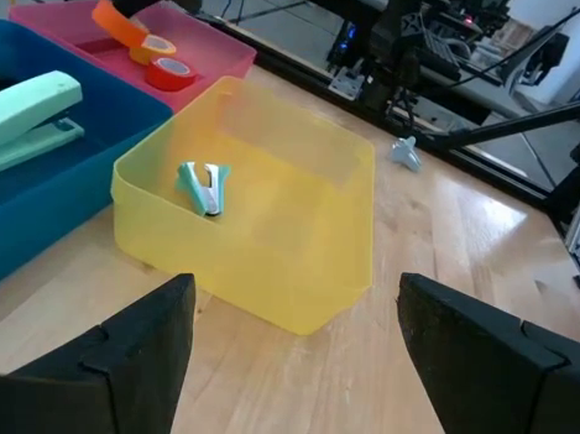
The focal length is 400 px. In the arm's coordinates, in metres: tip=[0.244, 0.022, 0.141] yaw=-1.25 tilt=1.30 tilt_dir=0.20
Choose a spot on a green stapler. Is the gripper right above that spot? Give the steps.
Green stapler: at (5, 119)
Going straight down, the gripper lands: below the picture
Error right in the picture ≈ -0.166 m
Error up in the picture ≈ 0.198 m
Picture right, in the arm's axes = (cos(yaw), sin(yaw)) = (cos(-1.25), sin(-1.25)) = (0.315, -0.949)
Picture up, in the arm's axes = (-sin(yaw), cos(yaw)) = (0.949, 0.315)
Move = error right × picture right + error up × picture up = -0.166 × (0.315, -0.949) + 0.198 × (0.949, 0.315) = (0.136, 0.220) m
Target = tip + move = (0.244, 0.022) + (0.136, 0.220) = (0.380, 0.242) m
Distance to move = √(0.136² + 0.220²) = 0.259 m
Lined up (within 0.02 m)? 0.259 ≥ 0.02, so no
